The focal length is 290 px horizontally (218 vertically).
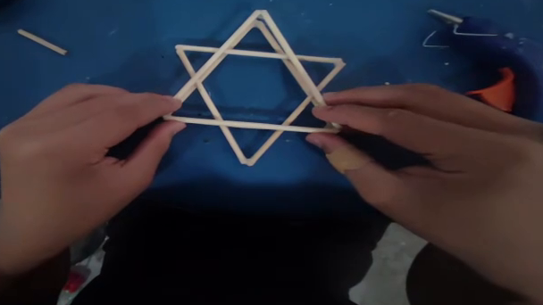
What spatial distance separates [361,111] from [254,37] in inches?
4.08

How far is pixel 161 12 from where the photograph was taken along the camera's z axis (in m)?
0.187

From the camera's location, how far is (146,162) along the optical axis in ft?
0.539

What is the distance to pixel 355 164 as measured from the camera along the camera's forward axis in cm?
19.2

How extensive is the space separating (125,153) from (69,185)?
4.6 cm

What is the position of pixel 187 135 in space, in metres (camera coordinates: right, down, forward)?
(-0.060, -0.016, 0.200)

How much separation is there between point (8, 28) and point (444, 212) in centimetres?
31.9

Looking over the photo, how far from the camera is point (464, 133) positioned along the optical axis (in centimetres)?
15.7

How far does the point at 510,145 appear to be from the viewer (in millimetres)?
153

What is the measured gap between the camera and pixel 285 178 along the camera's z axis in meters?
0.228

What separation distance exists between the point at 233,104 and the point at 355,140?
8.6 cm

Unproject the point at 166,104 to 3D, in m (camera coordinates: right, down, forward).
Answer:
(-0.065, -0.039, 0.166)

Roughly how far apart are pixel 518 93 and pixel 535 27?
0.251ft

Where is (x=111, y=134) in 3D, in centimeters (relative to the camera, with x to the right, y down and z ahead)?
(-7.9, -1.1, 12.8)

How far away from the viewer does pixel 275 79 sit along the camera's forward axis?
0.694 ft

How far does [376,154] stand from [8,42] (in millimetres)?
281

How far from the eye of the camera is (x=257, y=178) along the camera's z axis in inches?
8.81

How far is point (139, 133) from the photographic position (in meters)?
0.171
